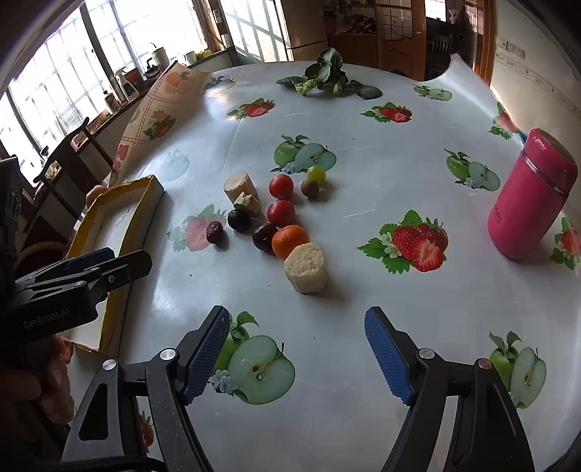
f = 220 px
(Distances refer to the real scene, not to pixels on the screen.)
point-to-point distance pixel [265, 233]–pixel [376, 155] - 19.0 cm
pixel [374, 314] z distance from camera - 10.5 cm
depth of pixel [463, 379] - 5.5 cm
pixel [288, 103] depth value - 36.0 cm
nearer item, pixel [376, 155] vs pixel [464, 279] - pixel [464, 279]
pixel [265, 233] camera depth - 21.9 cm
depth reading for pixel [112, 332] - 18.6 cm
